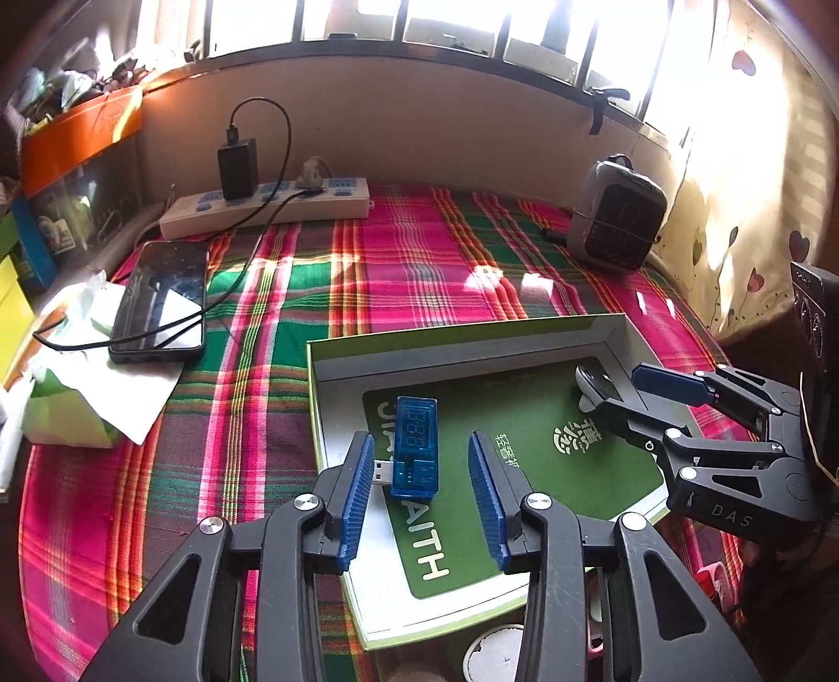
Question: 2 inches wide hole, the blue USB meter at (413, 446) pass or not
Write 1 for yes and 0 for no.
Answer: 1

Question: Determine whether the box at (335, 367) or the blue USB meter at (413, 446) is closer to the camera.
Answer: Going with the blue USB meter.

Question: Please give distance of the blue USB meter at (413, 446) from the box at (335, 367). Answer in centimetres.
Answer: Around 6.5 centimetres.

